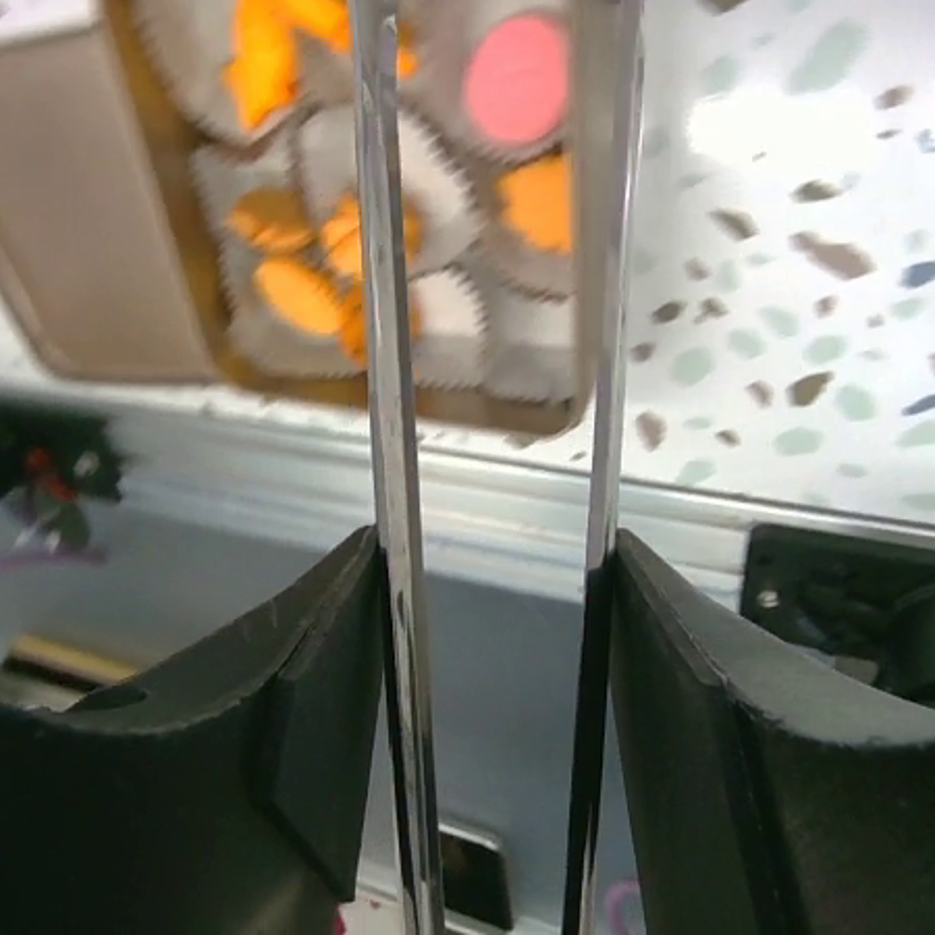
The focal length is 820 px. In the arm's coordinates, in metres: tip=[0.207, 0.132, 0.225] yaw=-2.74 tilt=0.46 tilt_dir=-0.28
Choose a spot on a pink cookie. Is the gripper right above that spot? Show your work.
Pink cookie: pixel (516, 82)
Where the gripper would land: (699, 201)
Error right in the picture ≈ -0.066 m
Error up in the picture ≈ 0.043 m
Picture right, in the arm's axes = (cos(yaw), sin(yaw)) = (cos(-2.74), sin(-2.74)) = (-0.920, -0.391)
Picture up, in the arm's axes = (-sin(yaw), cos(yaw)) = (0.391, -0.920)
Move = error right · picture right + error up · picture up = -0.066 · (-0.920, -0.391) + 0.043 · (0.391, -0.920) = (0.078, -0.014) m
Goal = tip + move = (0.207, 0.132) + (0.078, -0.014) = (0.285, 0.118) m
Length of the move = √(0.078² + (-0.014)²) = 0.079 m
Lined up (within 0.02 m)? 0.079 ≥ 0.02, so no
